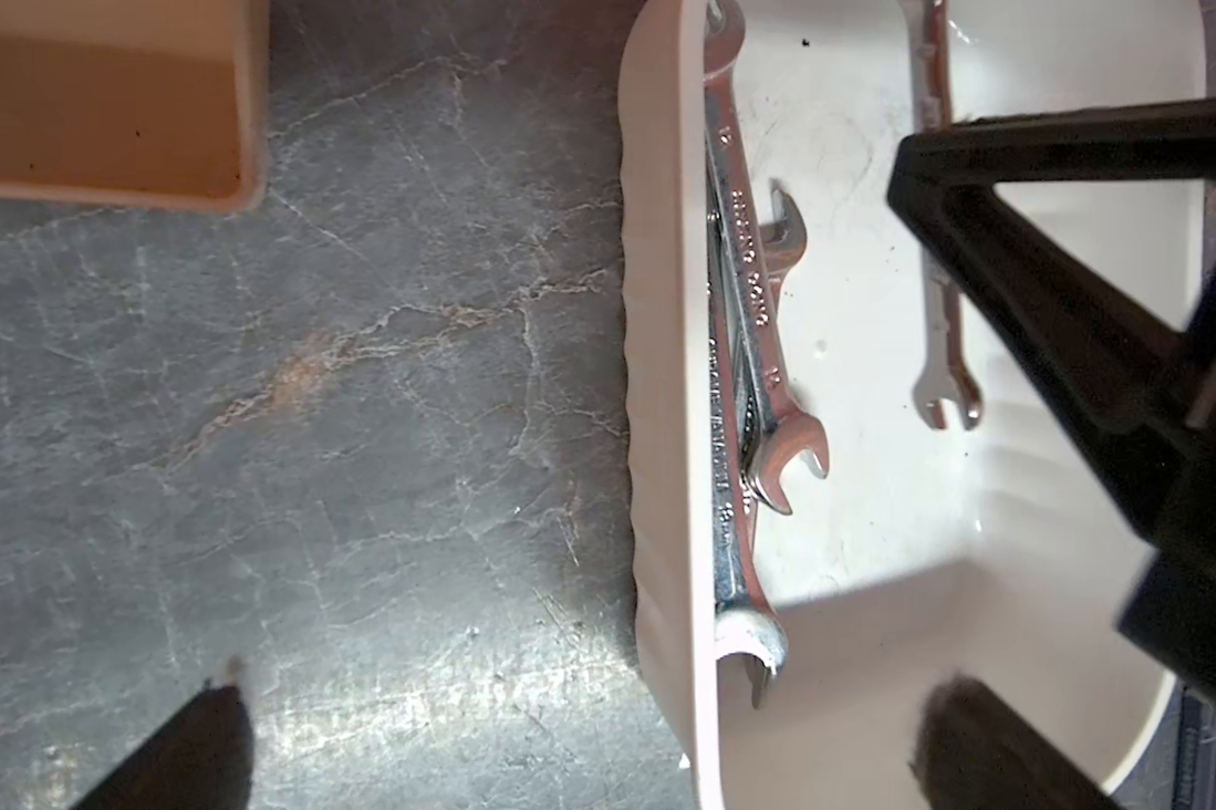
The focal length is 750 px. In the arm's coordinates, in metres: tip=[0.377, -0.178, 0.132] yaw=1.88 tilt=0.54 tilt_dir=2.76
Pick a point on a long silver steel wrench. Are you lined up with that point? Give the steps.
Long silver steel wrench: at (747, 632)
Going straight down, the gripper lands at: (434, 467)
Offset right in the picture ~ 0.092 m
Offset up in the picture ~ -0.054 m
Picture right, in the arm's axes = (cos(yaw), sin(yaw)) = (cos(1.88), sin(1.88)) = (-0.304, 0.953)
Picture up, in the arm's axes = (-sin(yaw), cos(yaw)) = (-0.953, -0.304)
Move = offset right * picture right + offset up * picture up = 0.092 * (-0.304, 0.953) + (-0.054) * (-0.953, -0.304) = (0.023, 0.104) m
New position = tip + move = (0.377, -0.178) + (0.023, 0.104) = (0.400, -0.074) m
Length of the move = sqrt(0.023**2 + 0.104**2) = 0.107 m
Lined up (within 0.02 m)? 0.107 >= 0.02, so no
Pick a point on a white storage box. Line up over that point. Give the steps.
White storage box: at (962, 554)
Going straight down, the gripper lands at: (434, 467)
Offset right in the picture ~ 0.189 m
Offset up in the picture ~ -0.049 m
Picture right, in the arm's axes = (cos(yaw), sin(yaw)) = (cos(1.88), sin(1.88)) = (-0.304, 0.953)
Picture up, in the arm's axes = (-sin(yaw), cos(yaw)) = (-0.953, -0.304)
Move = offset right * picture right + offset up * picture up = 0.189 * (-0.304, 0.953) + (-0.049) * (-0.953, -0.304) = (-0.011, 0.195) m
New position = tip + move = (0.377, -0.178) + (-0.011, 0.195) = (0.366, 0.017) m
Length of the move = sqrt((-0.011)**2 + 0.195**2) = 0.195 m
Lined up to begin with (within 0.02 m)? 0.195 >= 0.02, so no
